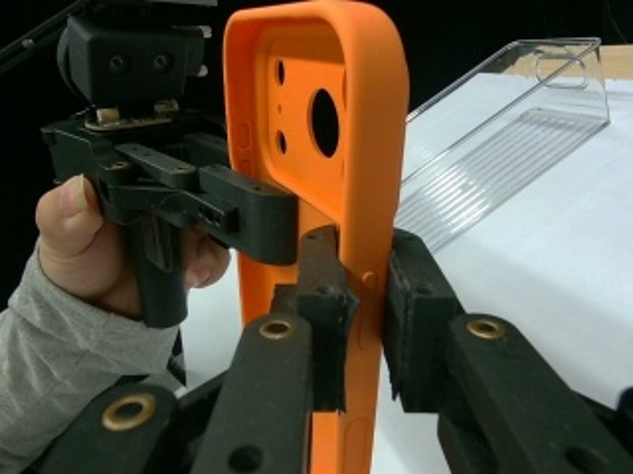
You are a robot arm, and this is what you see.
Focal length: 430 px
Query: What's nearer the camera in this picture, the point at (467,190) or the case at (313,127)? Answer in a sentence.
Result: Of the two, the point at (467,190) and the case at (313,127), the one nearest the camera is the case at (313,127).
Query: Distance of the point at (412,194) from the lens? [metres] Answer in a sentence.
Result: As far as I can tell, the point at (412,194) is 0.435 meters from the camera.
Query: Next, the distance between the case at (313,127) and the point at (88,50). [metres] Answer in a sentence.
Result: The point at (88,50) lies at a distance from the case at (313,127) of about 0.121 meters.
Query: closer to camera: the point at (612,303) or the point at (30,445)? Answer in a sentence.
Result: Depth-wise, of the point at (612,303) and the point at (30,445), the nearer is the point at (612,303).
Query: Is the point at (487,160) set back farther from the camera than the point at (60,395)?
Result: yes
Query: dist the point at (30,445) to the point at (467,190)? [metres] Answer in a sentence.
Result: The point at (30,445) and the point at (467,190) sit about 0.401 meters from each other.
